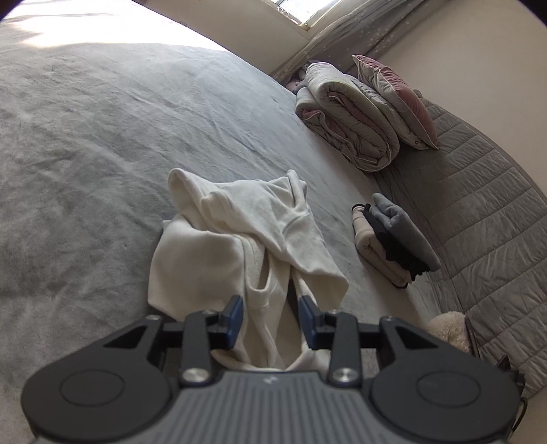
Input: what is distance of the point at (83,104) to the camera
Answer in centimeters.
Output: 23.8 centimeters or so.
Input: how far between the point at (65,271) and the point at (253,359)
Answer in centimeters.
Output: 15.8 centimeters
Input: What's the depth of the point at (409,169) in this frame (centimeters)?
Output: Around 108.5 centimeters.
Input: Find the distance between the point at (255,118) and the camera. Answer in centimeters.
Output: Maybe 61.2 centimeters.
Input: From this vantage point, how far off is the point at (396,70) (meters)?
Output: That's 1.641 meters.
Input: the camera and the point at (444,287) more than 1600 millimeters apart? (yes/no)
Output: No
